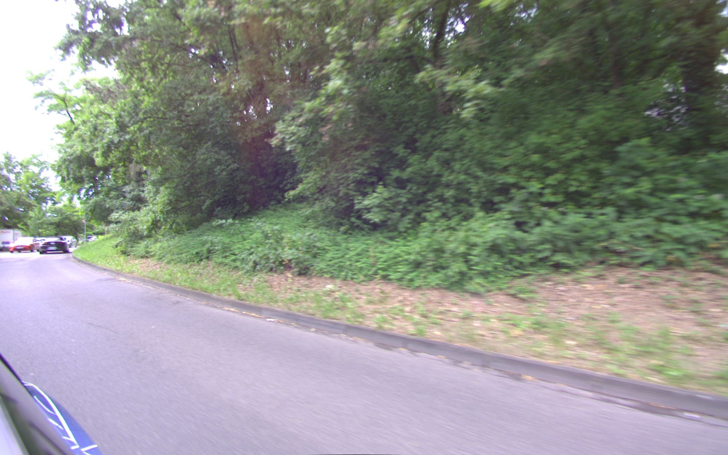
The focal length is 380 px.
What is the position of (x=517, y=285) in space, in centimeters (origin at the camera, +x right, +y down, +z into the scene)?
(228, 82, 541)

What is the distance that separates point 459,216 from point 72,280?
12.4m

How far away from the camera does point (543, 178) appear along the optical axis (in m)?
5.97

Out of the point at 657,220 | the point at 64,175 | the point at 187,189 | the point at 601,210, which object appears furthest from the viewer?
the point at 64,175

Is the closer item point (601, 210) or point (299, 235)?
point (601, 210)

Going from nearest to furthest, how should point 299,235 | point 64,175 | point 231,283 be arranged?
point 231,283, point 299,235, point 64,175

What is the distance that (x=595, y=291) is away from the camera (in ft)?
15.9

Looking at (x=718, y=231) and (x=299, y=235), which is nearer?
(x=718, y=231)

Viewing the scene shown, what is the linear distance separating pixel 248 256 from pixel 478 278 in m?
5.78

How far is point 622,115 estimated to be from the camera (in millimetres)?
6005

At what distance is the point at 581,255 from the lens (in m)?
5.49

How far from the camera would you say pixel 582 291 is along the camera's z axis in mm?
4917

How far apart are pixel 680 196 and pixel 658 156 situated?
709 millimetres

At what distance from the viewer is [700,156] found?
585 centimetres

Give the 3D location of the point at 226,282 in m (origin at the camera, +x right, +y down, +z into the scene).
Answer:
(-3.06, 1.27, 8.74)

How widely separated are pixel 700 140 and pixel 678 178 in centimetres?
233

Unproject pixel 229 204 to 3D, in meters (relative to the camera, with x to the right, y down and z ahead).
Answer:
(-5.32, -0.85, 15.67)

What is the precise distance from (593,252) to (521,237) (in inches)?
38.7

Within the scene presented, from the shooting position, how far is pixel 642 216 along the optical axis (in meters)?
5.23

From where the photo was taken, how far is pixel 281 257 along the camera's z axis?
8.82m

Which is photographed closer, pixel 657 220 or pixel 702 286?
pixel 702 286

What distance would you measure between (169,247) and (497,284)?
12.0m

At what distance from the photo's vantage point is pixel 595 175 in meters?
5.82
